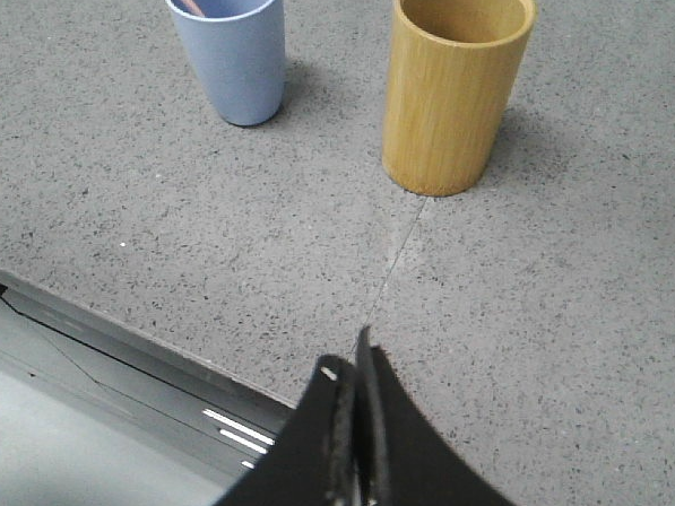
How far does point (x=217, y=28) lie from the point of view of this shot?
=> approximately 35.5 cm
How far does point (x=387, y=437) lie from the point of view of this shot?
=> approximately 8.1 cm
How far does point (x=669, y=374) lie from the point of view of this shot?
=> approximately 33.2 cm
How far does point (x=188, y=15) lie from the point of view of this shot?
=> approximately 35.4 cm
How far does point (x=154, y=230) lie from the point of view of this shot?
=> approximately 39.5 cm
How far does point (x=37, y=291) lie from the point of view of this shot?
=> approximately 38.1 cm
